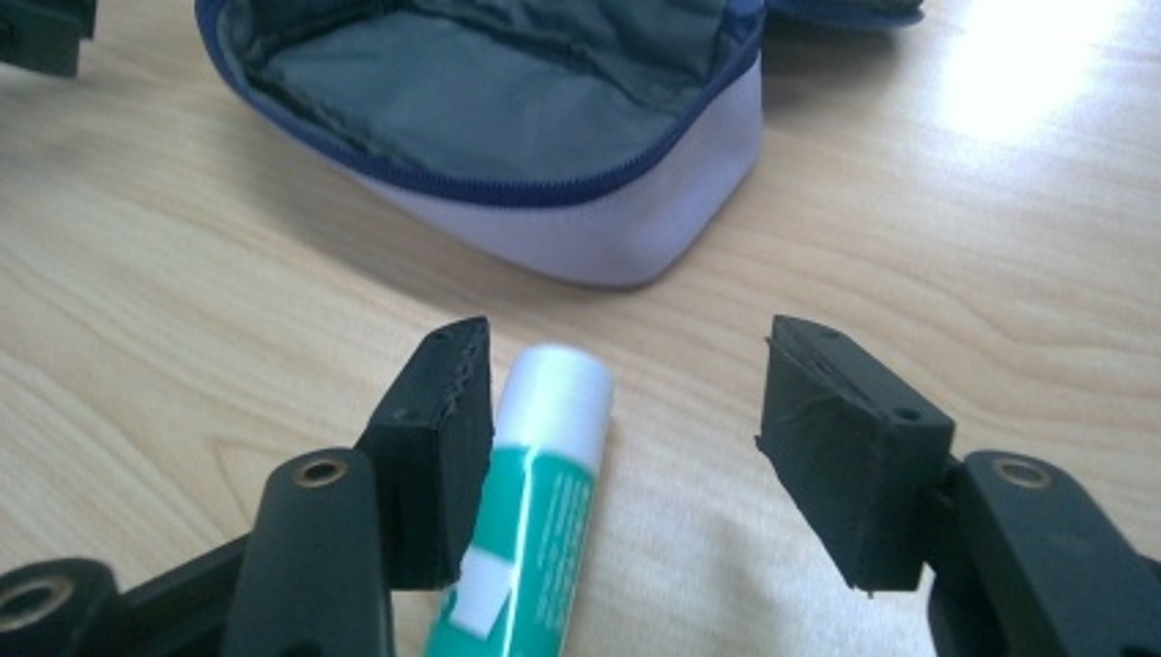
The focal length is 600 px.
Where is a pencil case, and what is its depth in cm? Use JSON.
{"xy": [546, 121], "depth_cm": 22.9}
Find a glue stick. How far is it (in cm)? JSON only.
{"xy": [505, 609], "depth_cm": 10.2}
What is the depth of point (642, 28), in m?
0.23
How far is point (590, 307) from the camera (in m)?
0.17
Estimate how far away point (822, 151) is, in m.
0.21
